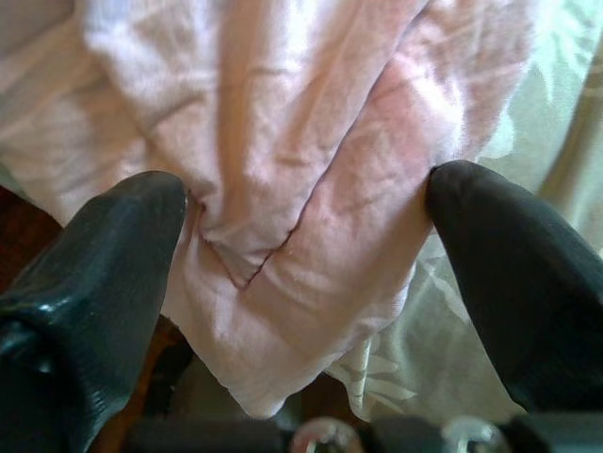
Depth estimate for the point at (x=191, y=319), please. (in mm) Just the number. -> 124
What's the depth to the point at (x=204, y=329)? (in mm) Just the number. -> 121
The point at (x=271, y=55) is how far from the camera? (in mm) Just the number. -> 87
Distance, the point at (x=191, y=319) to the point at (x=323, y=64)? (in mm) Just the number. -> 88
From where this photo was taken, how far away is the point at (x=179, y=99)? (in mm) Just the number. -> 94
